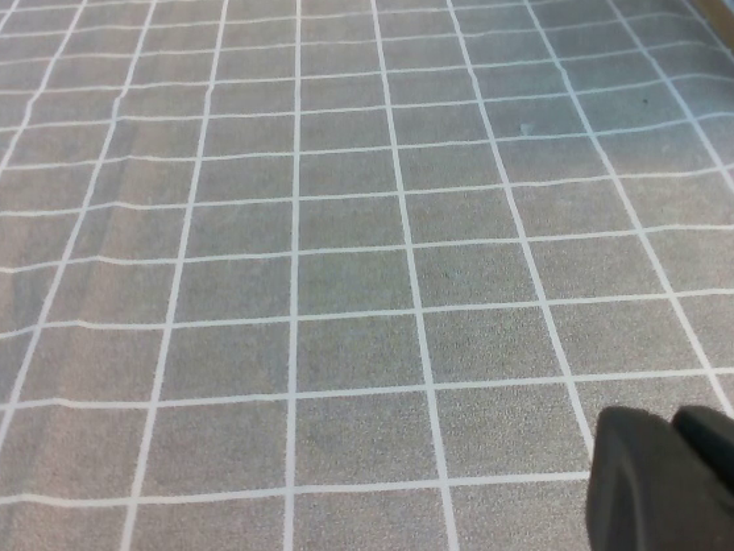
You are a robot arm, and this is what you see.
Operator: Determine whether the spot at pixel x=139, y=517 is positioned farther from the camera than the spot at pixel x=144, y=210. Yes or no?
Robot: no
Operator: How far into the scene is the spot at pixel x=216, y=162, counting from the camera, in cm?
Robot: Close to 39.5 centimetres.
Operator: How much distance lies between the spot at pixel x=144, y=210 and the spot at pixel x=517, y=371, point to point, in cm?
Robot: About 18.8 centimetres, straight-line.
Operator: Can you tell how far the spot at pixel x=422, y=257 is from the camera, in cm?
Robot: Close to 33.5 centimetres.
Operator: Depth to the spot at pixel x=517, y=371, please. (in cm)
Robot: Close to 28.6 centimetres.
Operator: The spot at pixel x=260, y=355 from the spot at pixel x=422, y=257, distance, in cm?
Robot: 8.3 centimetres
